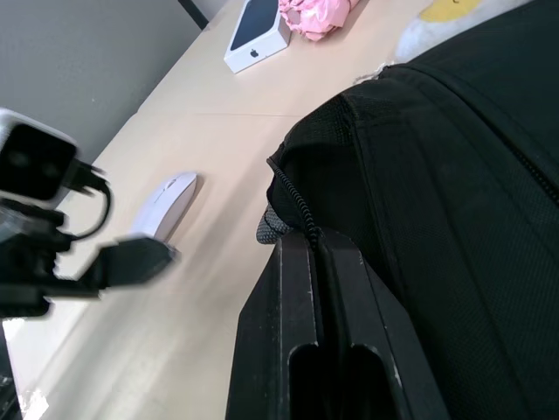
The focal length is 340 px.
(1) camera-to-white mouse at (166, 205) minus camera-to-surface at (115, 380)?
[A] 2.6 inches [B] 4.0 inches
Solution: B
(2) the surface at (347, 287) further than 1 inch from cam
[A] No [B] Yes
Solution: B
(3) Hey, which is nearer the camera, the surface at (202, 177) or the surface at (152, 115)?
[A] the surface at (152, 115) [B] the surface at (202, 177)
Solution: B
(4) between the surface at (244, 166) and the surface at (92, 174) which is further from camera
[A] the surface at (92, 174) [B] the surface at (244, 166)
Solution: B
